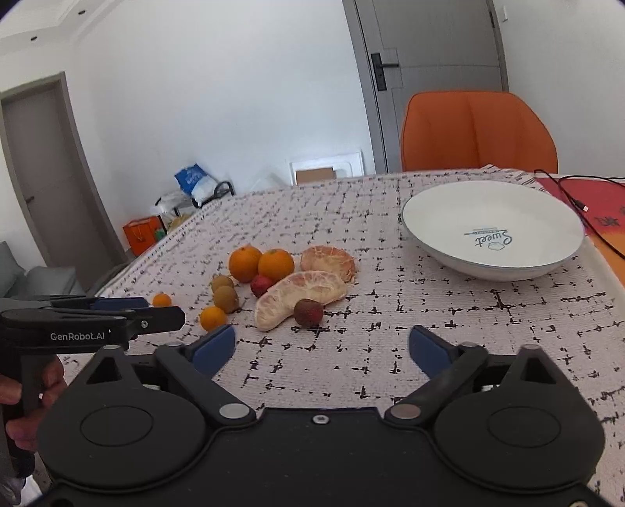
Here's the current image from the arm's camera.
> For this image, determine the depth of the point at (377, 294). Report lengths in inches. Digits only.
10.2
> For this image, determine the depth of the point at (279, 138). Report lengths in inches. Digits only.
69.1
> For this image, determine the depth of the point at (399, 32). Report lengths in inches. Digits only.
48.8
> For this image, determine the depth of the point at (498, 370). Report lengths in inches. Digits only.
2.9
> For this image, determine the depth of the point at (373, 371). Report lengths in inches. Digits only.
7.5
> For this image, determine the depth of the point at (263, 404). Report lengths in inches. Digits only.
7.2
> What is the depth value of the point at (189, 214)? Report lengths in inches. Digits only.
80.1
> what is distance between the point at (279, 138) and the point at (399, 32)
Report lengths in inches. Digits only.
39.7
